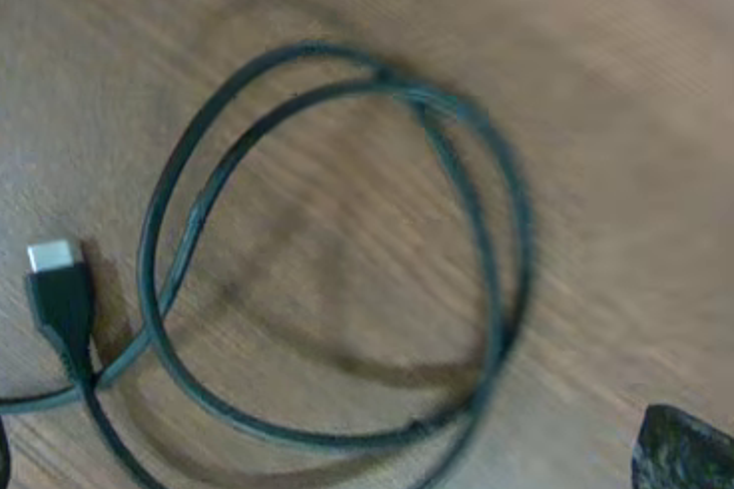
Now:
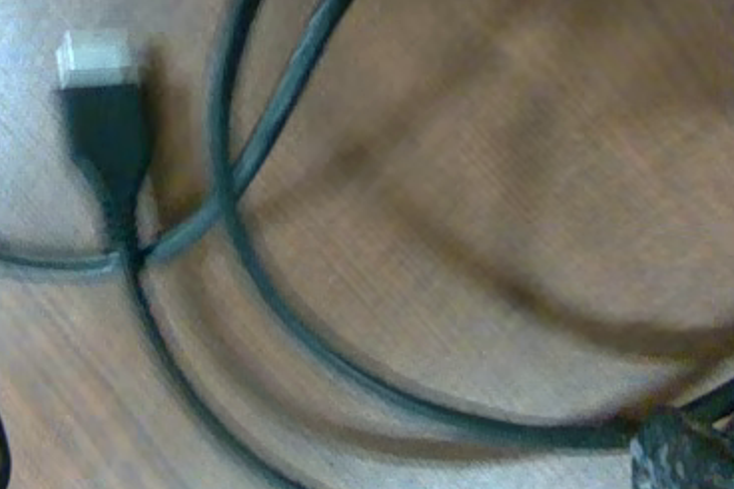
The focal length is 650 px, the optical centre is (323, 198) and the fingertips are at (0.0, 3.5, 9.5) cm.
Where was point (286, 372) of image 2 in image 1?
[206, 442]
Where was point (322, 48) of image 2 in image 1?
[202, 226]
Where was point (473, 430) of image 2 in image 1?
[332, 455]
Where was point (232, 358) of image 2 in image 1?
[164, 445]
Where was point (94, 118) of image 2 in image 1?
[53, 291]
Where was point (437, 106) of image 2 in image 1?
[275, 252]
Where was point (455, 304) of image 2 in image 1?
[307, 375]
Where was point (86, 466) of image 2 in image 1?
out of view
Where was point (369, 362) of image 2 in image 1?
[260, 423]
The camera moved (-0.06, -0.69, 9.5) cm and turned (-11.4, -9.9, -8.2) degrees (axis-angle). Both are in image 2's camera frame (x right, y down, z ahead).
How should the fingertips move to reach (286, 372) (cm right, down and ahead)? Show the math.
Match in image 1: (206, 442)
Lens distortion: small
Corrected for the turn = (206, 442) rotated by (11.4, 9.9, 8.2) degrees = (300, 290)
Disparity in y = 290 - 372 = -82 px
Pixels from centre = 290 - 198 = 92 px
Depth = (focal length * move down - pixels from centre * move ahead) / disparity = (650 * (-0.69) - 92 * 9.5) / (-82) = (-448.5 - 874) / (-82) = -1322.5 / (-82) = 16.1 cm
Right of the camera = (x - centre x) * depth / focal length = (286 - 323) * 16.1 / 650 = -0.9 cm
Down from the camera = (y - centre y) * depth / focal length = (372 - 198) * 16.1 / 650 = 4.3 cm
Offset = (right, down, depth) - fingertips = (-0.9, 4.3, 16.1) - (0.0, 3.5, 9.5) = (-0.9, 0.8, 6.6) cm
Between the fingers? no
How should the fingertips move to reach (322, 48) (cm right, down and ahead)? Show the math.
Match in image 1: (202, 226)
Lens distortion: small
Corrected for the turn = (202, 226) rotated by (11.4, 9.9, 8.2) degrees = (321, 87)
Disparity in y = 87 - 48 = 39 px
Pixels from centre = 87 - 198 = -111 px
Depth = (focal length * move down - pixels from centre * move ahead) / disparity = (650 * (-0.69) - (-111) * 9.5) / 39 = (-448.5 - (-1054.5)) / 39 = 606 / 39 = 15.5 cm
Right of the camera = (x - centre x) * depth / focal length = (322 - 323) * 15.5 / 650 = 0.0 cm
Down from the camera = (y - centre y) * depth / focal length = (48 - 198) * 15.5 / 650 = -3.6 cm
Offset = (right, down, depth) - fingertips = (0.0, -3.6, 15.5) - (0.0, 3.5, 9.5) = (0.0, -7.1, 6.0) cm
Between the fingers? no
